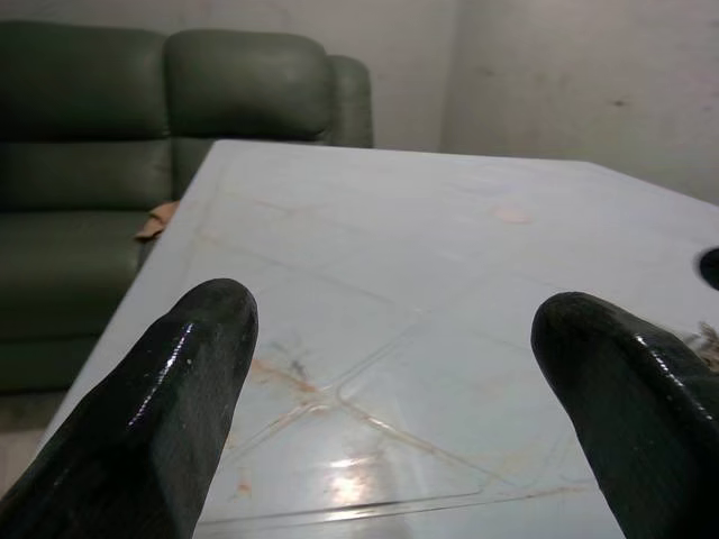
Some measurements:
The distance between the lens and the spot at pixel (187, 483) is 7 centimeters.
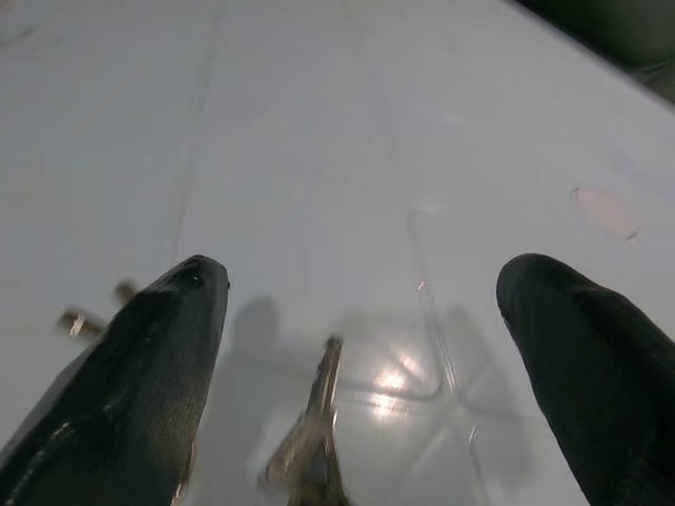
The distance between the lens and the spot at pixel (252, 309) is 16 centimeters.
